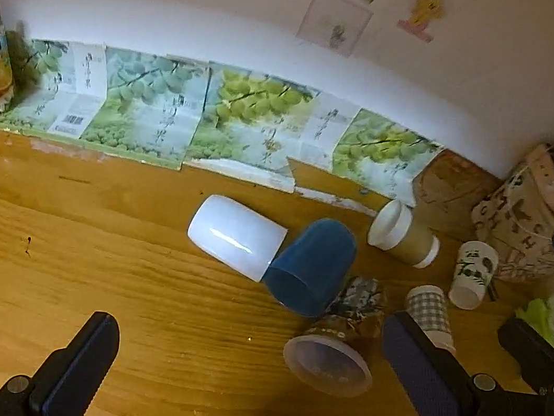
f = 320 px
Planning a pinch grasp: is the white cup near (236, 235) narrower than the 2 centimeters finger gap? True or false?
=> False
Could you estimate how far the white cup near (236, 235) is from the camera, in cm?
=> 31.5
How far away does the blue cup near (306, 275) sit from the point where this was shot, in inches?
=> 12.0
